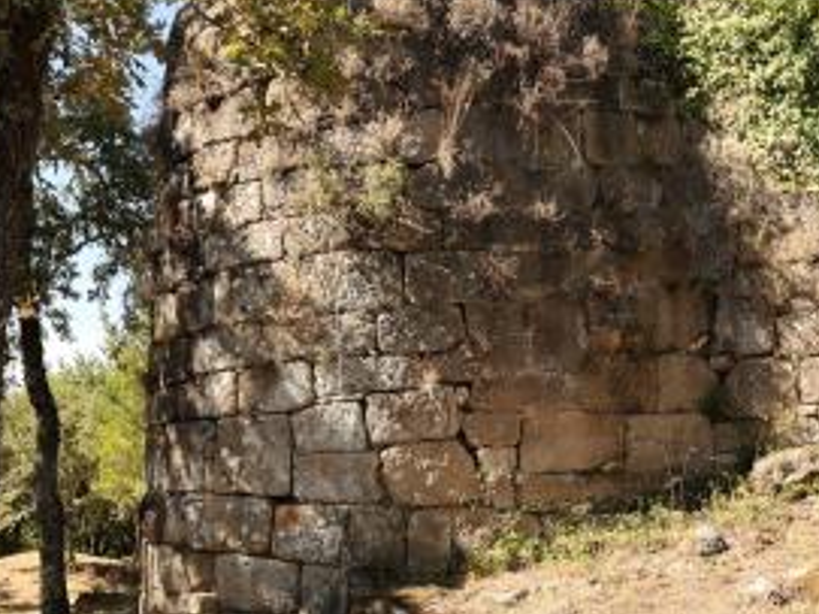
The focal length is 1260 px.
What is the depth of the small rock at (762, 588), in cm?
683.8
